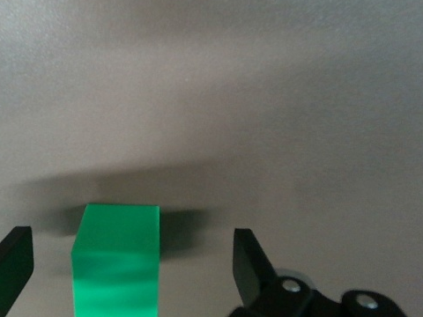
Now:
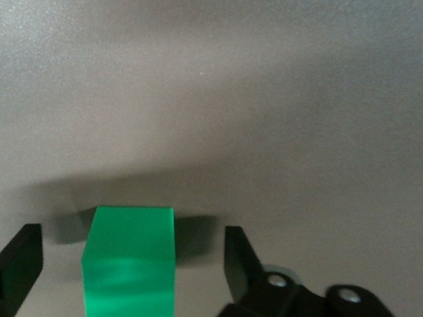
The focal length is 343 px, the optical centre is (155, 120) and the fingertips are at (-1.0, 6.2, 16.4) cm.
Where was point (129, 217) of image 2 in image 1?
[117, 214]
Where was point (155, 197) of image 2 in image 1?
[142, 195]
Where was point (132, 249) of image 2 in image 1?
[119, 244]
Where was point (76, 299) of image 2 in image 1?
[65, 293]
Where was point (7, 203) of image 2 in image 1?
[1, 200]
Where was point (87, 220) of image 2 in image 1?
[77, 216]
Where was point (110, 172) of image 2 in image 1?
[100, 171]
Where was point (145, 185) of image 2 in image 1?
[133, 183]
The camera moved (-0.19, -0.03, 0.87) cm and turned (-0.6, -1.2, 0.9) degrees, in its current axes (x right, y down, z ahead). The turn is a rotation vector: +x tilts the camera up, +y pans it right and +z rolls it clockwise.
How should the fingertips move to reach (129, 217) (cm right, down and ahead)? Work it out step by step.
Same point in image 1: (117, 214)
Lens distortion: small
Corrected for the turn = (117, 214) rotated by (0.6, 1.2, -0.9) degrees = (126, 210)
Parallax in y = 210 - 217 = -7 px, too small to triangulate
Depth: about 14.5 cm
Right of the camera = (x - centre x) * depth / focal length = (129 - 155) * 14.5 / 343 = -1.1 cm
Down from the camera = (y - centre y) * depth / focal length = (217 - 120) * 14.5 / 343 = 4.1 cm
From the fingertips = (right, down, depth) - fingertips = (-1.1, 4.1, 14.5) - (-1.0, 6.2, 16.4) = (-0.1, -2.1, -1.9) cm
Is that point where the fingertips would close? no
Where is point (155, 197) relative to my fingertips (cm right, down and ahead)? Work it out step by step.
Same point in image 1: (142, 195)
Lens distortion: small
Corrected for the turn = (142, 195) rotated by (0.6, 1.2, -0.9) degrees = (150, 191)
Parallax in y = 191 - 197 = -6 px, too small to triangulate
Depth: about 14.7 cm
Right of the camera = (x - centre x) * depth / focal length = (155 - 155) * 14.7 / 343 = 0.0 cm
Down from the camera = (y - centre y) * depth / focal length = (197 - 120) * 14.7 / 343 = 3.3 cm
From the fingertips = (right, down, depth) - fingertips = (0.0, 3.3, 14.7) - (-1.0, 6.2, 16.4) = (1.0, -2.9, -1.7) cm
Is that point where the fingertips would close? no
